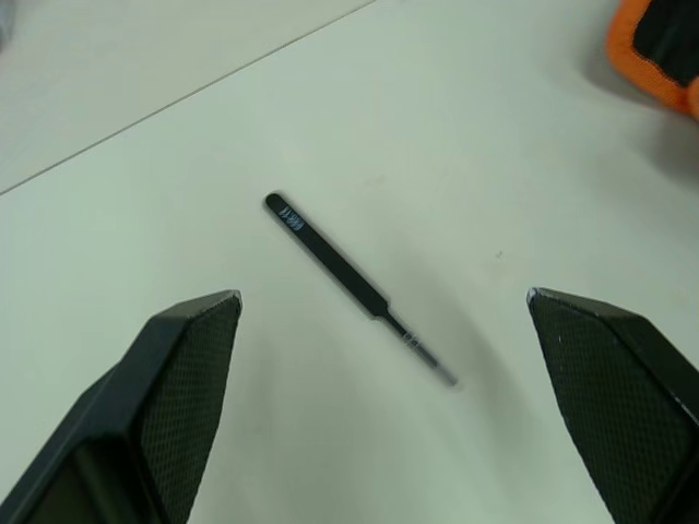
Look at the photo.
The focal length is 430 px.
Tell me which of the spot at (555, 325) and the spot at (425, 255) sits nearer to the lens. Reply in plain English. -> That's the spot at (555, 325).
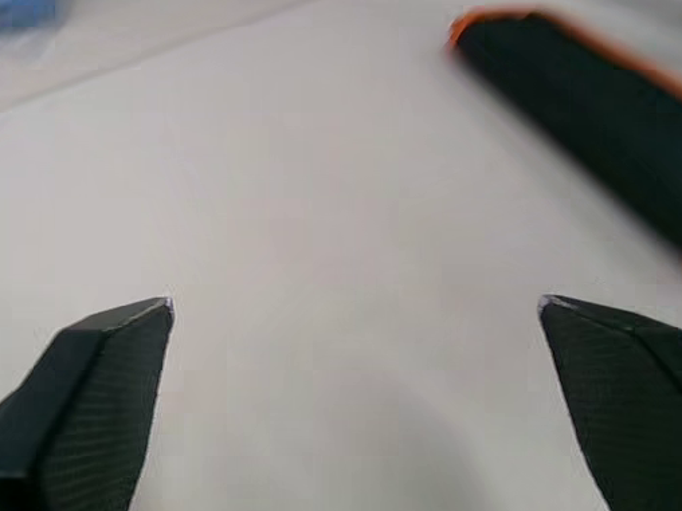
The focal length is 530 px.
Tell me which of the spot at (26, 44) and the spot at (130, 437) sits nearer to the lens. Reply in plain English. -> That's the spot at (130, 437).
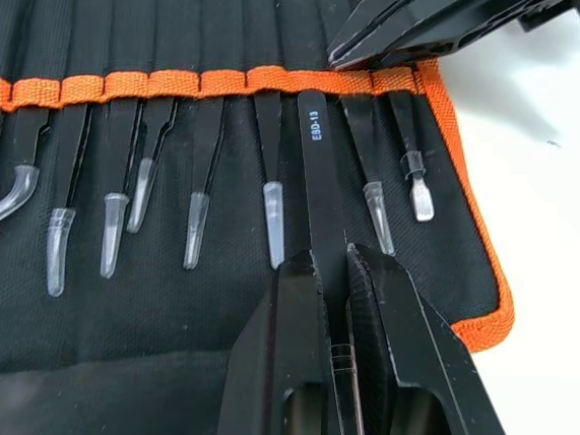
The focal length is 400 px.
Tell me which of the spot at (216, 254) and the spot at (522, 134) sits nearer to the lens. Reply in plain English. -> That's the spot at (216, 254).
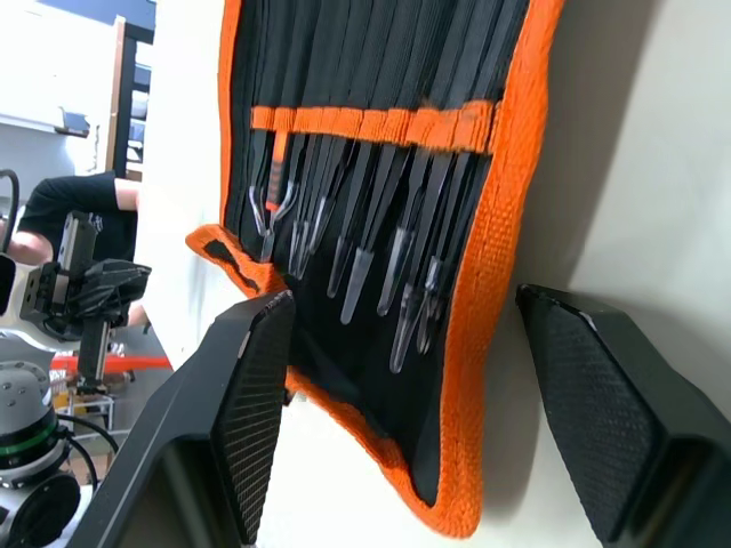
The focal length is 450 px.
Tell me which of the spot at (42, 371) and the spot at (687, 193) sits nearer to the lens. Reply in plain English. -> That's the spot at (687, 193).
